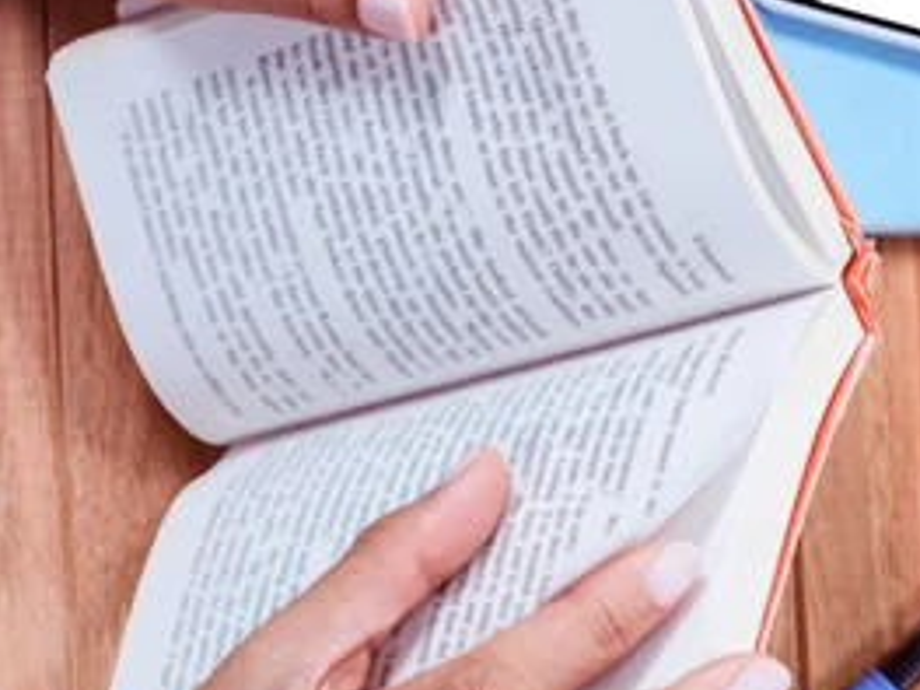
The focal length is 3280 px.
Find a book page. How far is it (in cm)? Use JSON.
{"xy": [425, 173], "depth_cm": 71.6}
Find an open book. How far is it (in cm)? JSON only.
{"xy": [473, 260], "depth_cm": 72.0}
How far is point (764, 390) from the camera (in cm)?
67.6
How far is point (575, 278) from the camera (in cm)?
71.5
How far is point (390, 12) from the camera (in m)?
0.70
